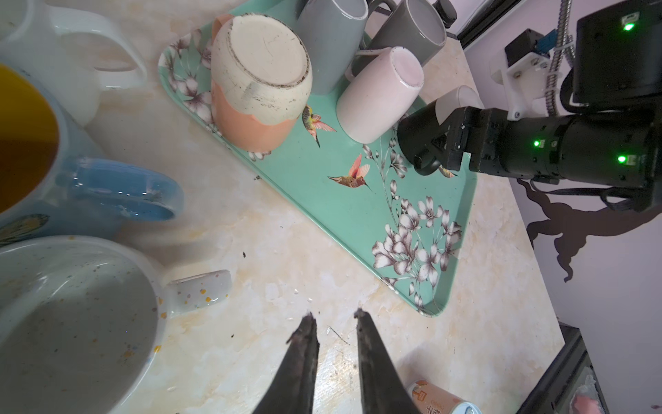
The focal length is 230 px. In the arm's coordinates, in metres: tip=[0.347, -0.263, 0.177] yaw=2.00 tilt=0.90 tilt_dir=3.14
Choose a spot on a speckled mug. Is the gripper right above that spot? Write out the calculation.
Speckled mug: at (86, 304)
Spot straight below the gripper: (255, 302)
Offset right in the picture: about -0.126 m
Offset up in the picture: about 0.004 m
Picture right, in the arm's axes = (cos(yaw), sin(yaw)) = (cos(2.00), sin(2.00)) = (-0.416, 0.909)
Picture up, in the arm's axes = (-sin(yaw), cos(yaw)) = (-0.909, -0.416)
Move = offset right * picture right + offset up * picture up = -0.126 * (-0.416, 0.909) + 0.004 * (-0.909, -0.416) = (0.049, -0.116) m
New position = tip + move = (0.347, -0.263) + (0.049, -0.116) = (0.396, -0.379) m
Distance to move = sqrt(0.049^2 + (-0.116)^2) = 0.126 m
Lined up (within 0.02 m)? 0.126 >= 0.02, so no
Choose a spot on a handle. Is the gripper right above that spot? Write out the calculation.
Handle: at (70, 20)
Spot straight below the gripper: (255, 302)
Offset right in the picture: about -0.150 m
Offset up in the picture: about 0.171 m
Picture right, in the arm's axes = (cos(yaw), sin(yaw)) = (cos(2.00), sin(2.00)) = (-0.416, 0.909)
Picture up, in the arm's axes = (-sin(yaw), cos(yaw)) = (-0.909, -0.416)
Move = offset right * picture right + offset up * picture up = -0.150 * (-0.416, 0.909) + 0.171 * (-0.909, -0.416) = (-0.093, -0.207) m
New position = tip + move = (0.347, -0.263) + (-0.093, -0.207) = (0.254, -0.470) m
Distance to move = sqrt((-0.093)^2 + (-0.207)^2) = 0.227 m
Lined up (within 0.02 m)? 0.227 >= 0.02, so no
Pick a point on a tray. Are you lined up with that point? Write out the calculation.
Tray: at (387, 219)
Spot straight below the gripper: (255, 302)
Offset right in the picture: about 0.173 m
Offset up in the picture: about 0.097 m
Picture right, in the arm's axes = (cos(yaw), sin(yaw)) = (cos(2.00), sin(2.00)) = (-0.416, 0.909)
Picture up, in the arm's axes = (-sin(yaw), cos(yaw)) = (-0.909, -0.416)
Move = offset right * picture right + offset up * picture up = 0.173 * (-0.416, 0.909) + 0.097 * (-0.909, -0.416) = (-0.160, 0.117) m
New position = tip + move = (0.347, -0.263) + (-0.160, 0.117) = (0.187, -0.146) m
Distance to move = sqrt((-0.160)^2 + 0.117^2) = 0.198 m
Lined up (within 0.02 m)? 0.198 >= 0.02, so no
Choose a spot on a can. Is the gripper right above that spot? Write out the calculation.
Can: at (433, 400)
Spot straight below the gripper: (255, 302)
Offset right in the picture: about 0.198 m
Offset up in the picture: about -0.103 m
Picture right, in the arm's axes = (cos(yaw), sin(yaw)) = (cos(2.00), sin(2.00)) = (-0.416, 0.909)
Picture up, in the arm's axes = (-sin(yaw), cos(yaw)) = (-0.909, -0.416)
Move = offset right * picture right + offset up * picture up = 0.198 * (-0.416, 0.909) + (-0.103) * (-0.909, -0.416) = (0.011, 0.223) m
New position = tip + move = (0.347, -0.263) + (0.011, 0.223) = (0.358, -0.040) m
Distance to move = sqrt(0.011^2 + 0.223^2) = 0.223 m
Lined up (within 0.02 m)? 0.223 >= 0.02, so no
